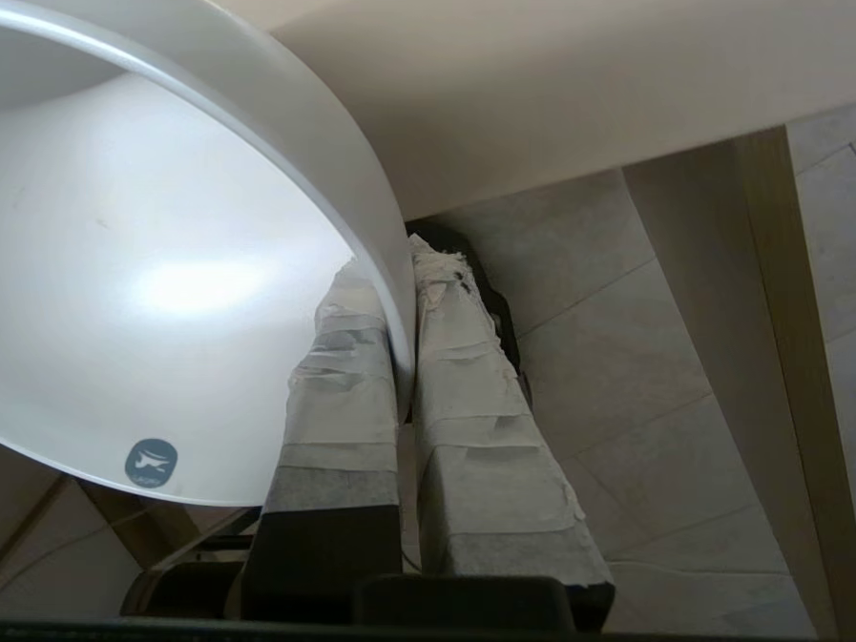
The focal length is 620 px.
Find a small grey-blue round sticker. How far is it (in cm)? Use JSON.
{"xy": [152, 457], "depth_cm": 15.7}
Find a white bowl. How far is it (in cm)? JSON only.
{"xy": [67, 190], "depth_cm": 14.2}
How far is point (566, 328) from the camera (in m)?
1.273
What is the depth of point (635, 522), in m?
1.451
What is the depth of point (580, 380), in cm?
131.9
